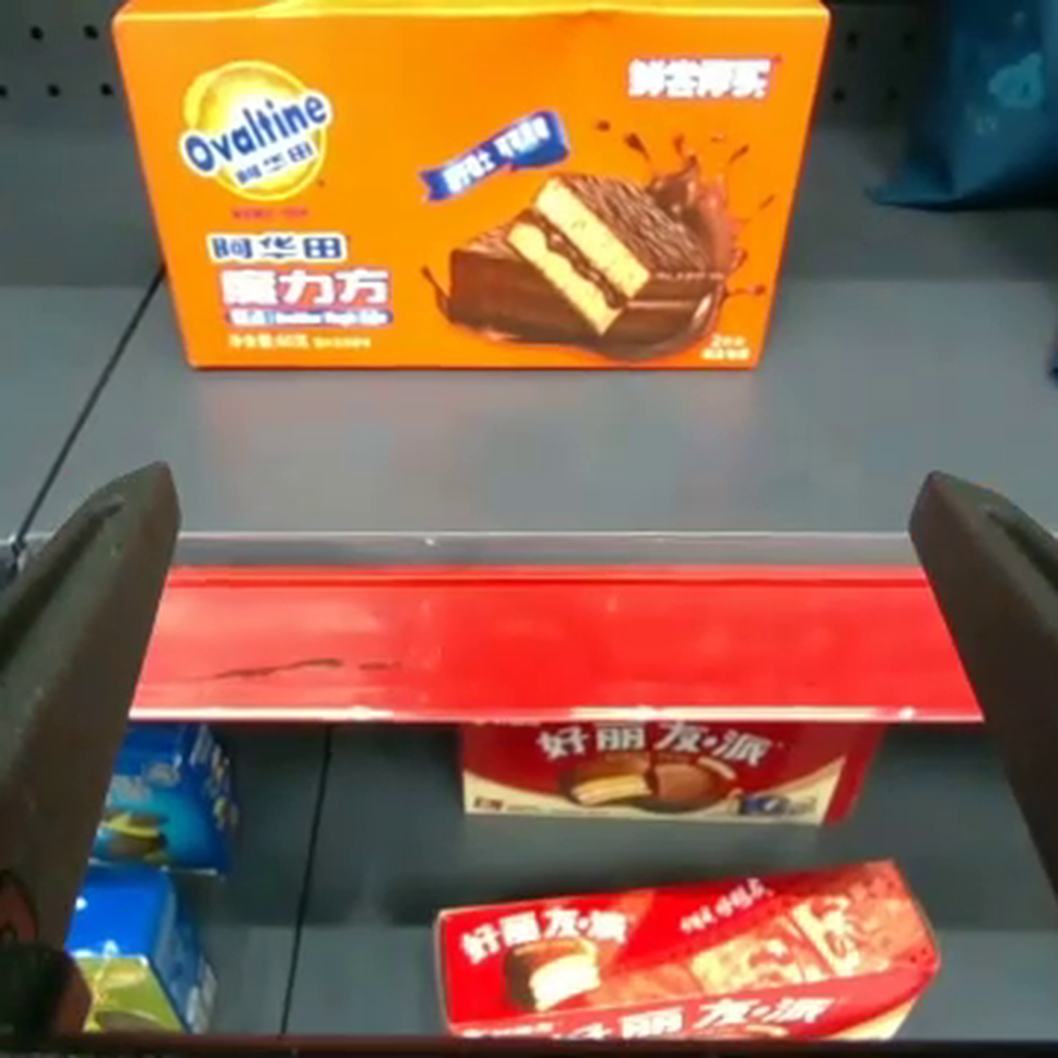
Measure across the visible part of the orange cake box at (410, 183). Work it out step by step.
Actual size ≈ 18.4 cm
Opposite edges: (148, 183), (794, 183)
Apparent size = 794 - 148 = 646 px
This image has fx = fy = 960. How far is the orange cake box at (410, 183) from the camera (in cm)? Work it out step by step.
Distance from the camera = focal length × actual size / apparent size = 960 × 18.4 / 646 = 27.3 cm
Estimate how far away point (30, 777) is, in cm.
8.1
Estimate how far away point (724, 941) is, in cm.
47.5
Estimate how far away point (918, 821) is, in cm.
64.3
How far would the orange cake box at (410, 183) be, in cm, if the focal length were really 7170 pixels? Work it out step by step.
Distance from the camera = focal length × actual size / apparent size = 7170 × 18.4 / 646 = 204.2 cm
